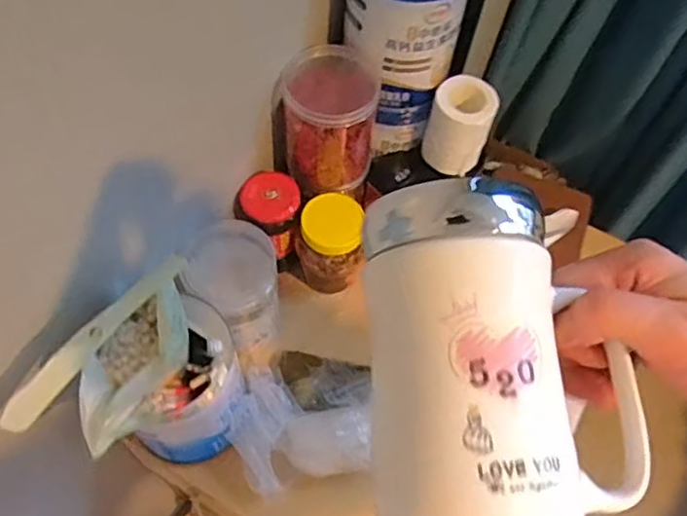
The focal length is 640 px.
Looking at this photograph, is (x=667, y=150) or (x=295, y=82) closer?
(x=295, y=82)

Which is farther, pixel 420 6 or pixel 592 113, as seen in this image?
pixel 592 113

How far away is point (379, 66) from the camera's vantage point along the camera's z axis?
0.655 m

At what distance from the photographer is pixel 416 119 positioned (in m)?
0.740

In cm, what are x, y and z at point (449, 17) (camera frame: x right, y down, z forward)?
(10.2, -23.3, 61.6)

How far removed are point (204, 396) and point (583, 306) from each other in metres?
0.417

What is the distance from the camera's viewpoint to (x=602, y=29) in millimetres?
890

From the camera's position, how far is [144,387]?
1.632 ft

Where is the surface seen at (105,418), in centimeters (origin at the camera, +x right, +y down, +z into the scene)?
(-17.6, 11.8, 47.1)

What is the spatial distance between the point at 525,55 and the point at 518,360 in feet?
2.582

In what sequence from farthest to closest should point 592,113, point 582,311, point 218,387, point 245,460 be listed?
point 592,113 → point 245,460 → point 218,387 → point 582,311

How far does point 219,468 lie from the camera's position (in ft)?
2.221

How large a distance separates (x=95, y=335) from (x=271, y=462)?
0.273 metres

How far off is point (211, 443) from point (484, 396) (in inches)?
19.53

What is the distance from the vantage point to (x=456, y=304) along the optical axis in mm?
227

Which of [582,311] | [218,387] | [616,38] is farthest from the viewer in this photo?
[616,38]

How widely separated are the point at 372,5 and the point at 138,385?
40.6 centimetres

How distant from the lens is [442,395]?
0.724ft

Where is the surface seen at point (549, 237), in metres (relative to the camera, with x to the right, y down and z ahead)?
(0.252, -0.026, 0.782)

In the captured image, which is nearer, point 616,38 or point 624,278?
point 624,278

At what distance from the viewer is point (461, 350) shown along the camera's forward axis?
0.223 meters

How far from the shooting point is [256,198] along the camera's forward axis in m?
0.696
